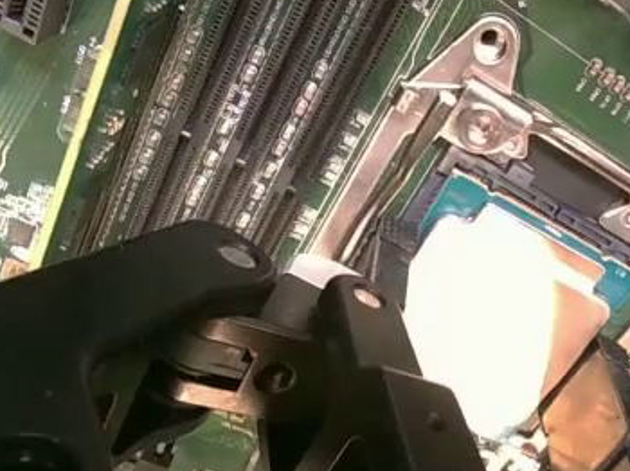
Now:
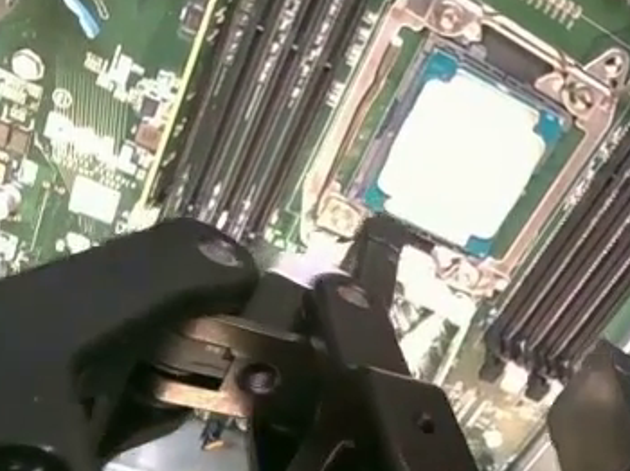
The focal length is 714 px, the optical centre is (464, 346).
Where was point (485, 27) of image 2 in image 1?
[533, 140]
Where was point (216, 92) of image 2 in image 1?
[123, 217]
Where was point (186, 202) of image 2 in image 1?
hidden
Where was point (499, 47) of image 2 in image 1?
[553, 166]
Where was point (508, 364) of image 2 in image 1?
out of view
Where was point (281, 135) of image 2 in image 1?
hidden
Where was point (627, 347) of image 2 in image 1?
out of view
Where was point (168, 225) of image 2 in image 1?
on the gripper
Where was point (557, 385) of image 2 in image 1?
out of view
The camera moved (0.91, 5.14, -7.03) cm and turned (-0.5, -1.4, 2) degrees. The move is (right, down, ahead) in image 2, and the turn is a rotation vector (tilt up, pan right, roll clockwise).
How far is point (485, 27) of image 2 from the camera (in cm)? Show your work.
Match in image 1: (533, 140)
Lens distortion: small
Without the rotation = (533, 140) rotated by (0.5, 1.4, -2) degrees = (543, 130)
Disparity in y = 130 − 27 = 103 px
Pixels from centre = 130 − 346 = -216 px
Depth = (focal length × move down − pixels from centre × move ahead) / disparity = (714 × 5.14 − (-216) × (-7.03)) / 103 = (3669.96 − 1518.48) / 103 = 2151.48 / 103 = 20.9 cm
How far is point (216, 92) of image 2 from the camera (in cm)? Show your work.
Match in image 1: (123, 217)
Lens distortion: small
Without the rotation = (123, 217) rotated by (0.5, 1.4, -2) degrees = (139, 224)
Disparity in y = 224 − 92 = 132 px
Pixels from centre = 224 − 346 = -122 px
Depth = (focal length × move down − pixels from centre × move ahead) / disparity = (714 × 5.14 − (-122) × (-7.03)) / 132 = (3669.96 − 857.66) / 132 = 2812.3 / 132 = 21.3 cm
